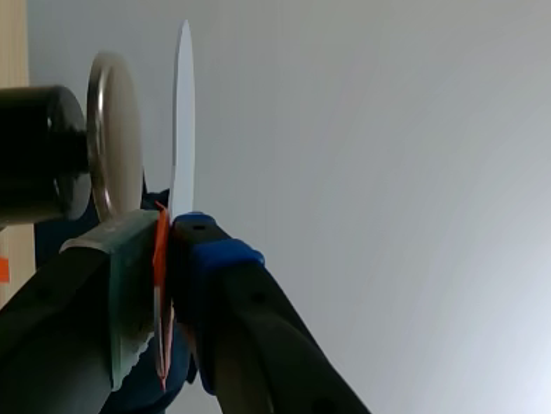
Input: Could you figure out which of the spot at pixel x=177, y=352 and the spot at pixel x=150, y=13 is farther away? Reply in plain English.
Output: Depth comparison of the spot at pixel x=177, y=352 and the spot at pixel x=150, y=13: the farther is the spot at pixel x=150, y=13.
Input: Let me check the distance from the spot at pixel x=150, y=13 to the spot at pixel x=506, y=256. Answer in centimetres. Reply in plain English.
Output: The actual distance between the spot at pixel x=150, y=13 and the spot at pixel x=506, y=256 is close to 93.6 centimetres.
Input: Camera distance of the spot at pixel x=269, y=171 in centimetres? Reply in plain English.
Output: The distance from the camera to the spot at pixel x=269, y=171 comes out to 111.3 centimetres.
